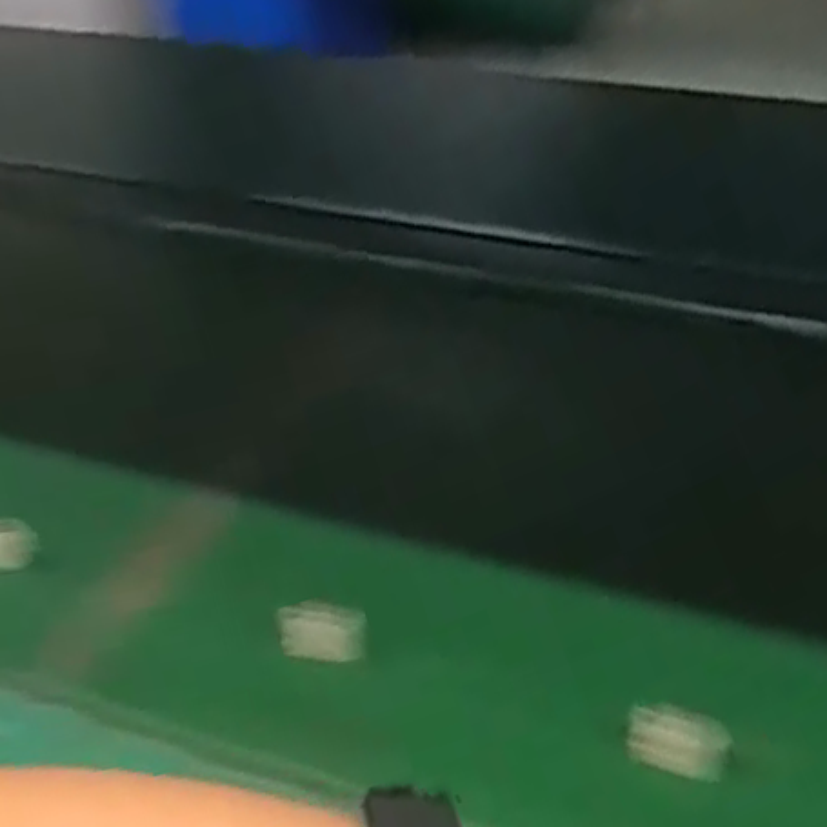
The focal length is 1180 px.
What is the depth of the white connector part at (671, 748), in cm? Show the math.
Edge pixels: (626, 725), (729, 757)
Actual size ≈ 4.0 cm
Apparent size = √((729 − 626)² + (757 − 725)²) = 108 px
Distance from the camera = focal length × actual size ÷ apparent size = 1180 × 4.0 ÷ 108 = 43.7 cm
